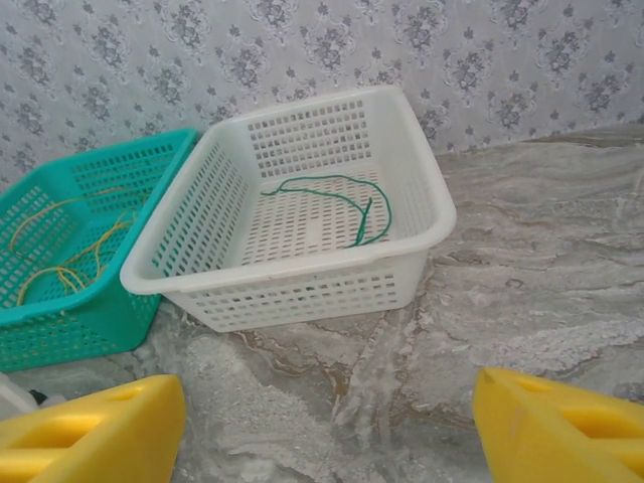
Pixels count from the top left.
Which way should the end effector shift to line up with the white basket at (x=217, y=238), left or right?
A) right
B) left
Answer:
B
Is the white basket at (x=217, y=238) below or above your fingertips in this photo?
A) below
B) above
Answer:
B
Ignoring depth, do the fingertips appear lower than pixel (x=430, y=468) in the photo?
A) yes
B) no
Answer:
B
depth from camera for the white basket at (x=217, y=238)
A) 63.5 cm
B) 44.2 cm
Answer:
B
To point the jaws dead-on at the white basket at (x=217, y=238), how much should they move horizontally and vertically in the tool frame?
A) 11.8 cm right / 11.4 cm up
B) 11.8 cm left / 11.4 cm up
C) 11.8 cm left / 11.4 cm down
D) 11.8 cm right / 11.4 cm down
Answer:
C
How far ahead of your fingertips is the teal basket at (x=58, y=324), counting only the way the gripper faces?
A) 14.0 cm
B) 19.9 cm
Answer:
B
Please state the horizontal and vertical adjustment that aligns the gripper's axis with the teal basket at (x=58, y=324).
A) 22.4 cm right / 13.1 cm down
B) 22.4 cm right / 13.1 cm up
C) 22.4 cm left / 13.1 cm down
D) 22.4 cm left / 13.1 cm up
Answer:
C
